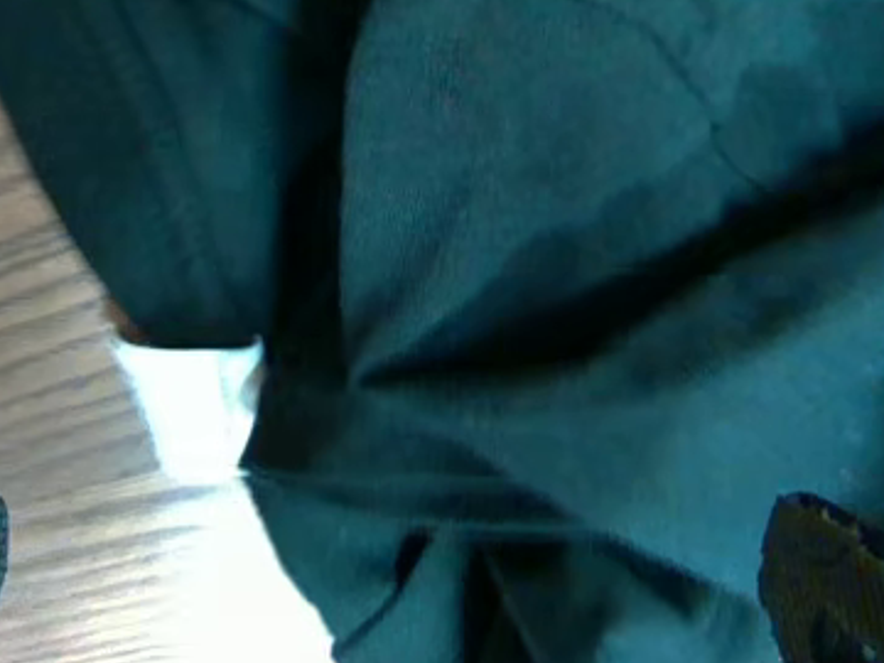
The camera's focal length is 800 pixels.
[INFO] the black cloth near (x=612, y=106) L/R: right
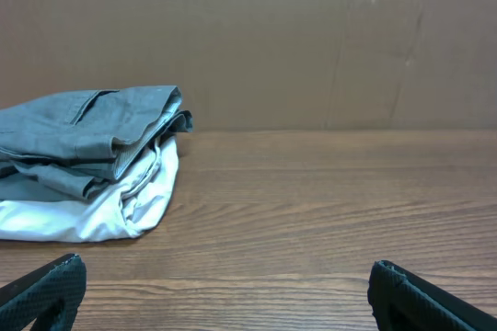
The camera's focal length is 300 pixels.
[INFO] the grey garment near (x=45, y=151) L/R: left
